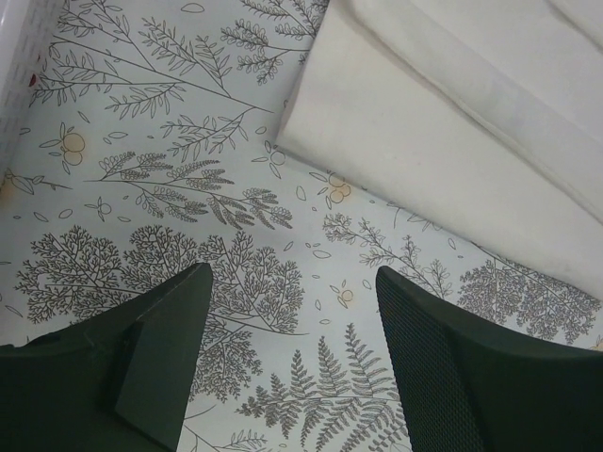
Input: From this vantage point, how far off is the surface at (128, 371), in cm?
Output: 7.9
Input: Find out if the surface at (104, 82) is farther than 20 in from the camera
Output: No.
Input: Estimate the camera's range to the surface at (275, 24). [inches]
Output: 7.8
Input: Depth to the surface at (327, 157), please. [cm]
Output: 19.9
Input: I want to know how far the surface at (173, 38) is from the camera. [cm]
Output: 18.9
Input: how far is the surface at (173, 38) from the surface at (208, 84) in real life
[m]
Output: 0.028
